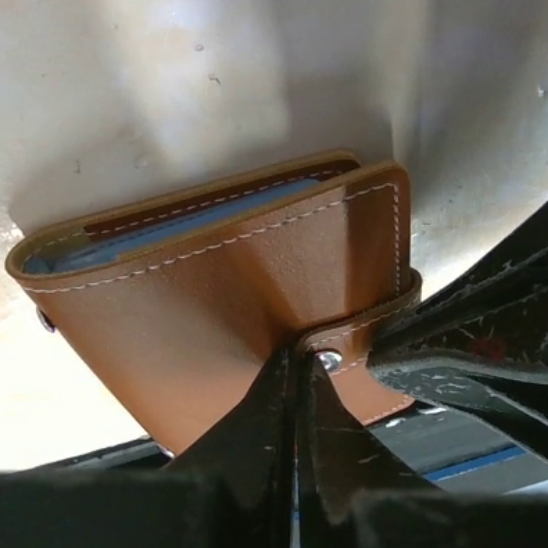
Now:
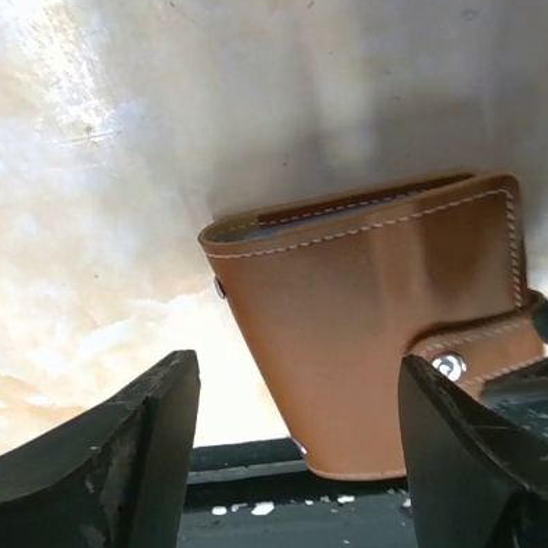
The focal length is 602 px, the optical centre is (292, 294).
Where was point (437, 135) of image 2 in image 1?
[272, 118]
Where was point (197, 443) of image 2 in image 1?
[36, 462]
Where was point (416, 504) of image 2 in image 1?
on the gripper
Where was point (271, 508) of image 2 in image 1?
hidden
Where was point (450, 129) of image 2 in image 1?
[286, 111]
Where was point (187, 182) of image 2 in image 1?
out of view
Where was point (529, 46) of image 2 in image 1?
[376, 6]
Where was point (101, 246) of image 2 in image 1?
out of view
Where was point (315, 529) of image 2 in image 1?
hidden
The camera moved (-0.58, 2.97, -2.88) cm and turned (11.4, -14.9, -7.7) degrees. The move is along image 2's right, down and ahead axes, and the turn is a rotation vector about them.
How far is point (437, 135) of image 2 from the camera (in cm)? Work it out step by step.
Same point in image 1: (272, 118)
Lens distortion: small
With the camera's turn undone = (272, 118) rotated by (-11.4, 14.9, 7.7) degrees = (445, 249)
Disparity in y = 249 − 135 = 114 px
Pixels from centre = 249 − 294 = -45 px
Depth = (focal length × move down − pixels from centre × move ahead) ÷ disparity = (602 × 2.97 − (-45) × (-2.88)) ÷ 114 = (1787.94 − 129.6) ÷ 114 = 1658.34 ÷ 114 = 14.5 cm
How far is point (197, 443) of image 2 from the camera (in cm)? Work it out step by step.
Same point in image 1: (36, 462)
Lens distortion: small
With the camera's turn undone = (36, 462) rotated by (-11.4, 14.9, 7.7) degrees = (167, 555)
Disparity in y = 555 − 443 = 112 px
Pixels from centre = 555 − 294 = 261 px
Depth = (focal length × move down − pixels from centre × move ahead) ÷ disparity = (602 × 2.97 − 261 × (-2.88)) ÷ 112 = (1787.94 − (-751.68)) ÷ 112 = 2539.62 ÷ 112 = 22.7 cm
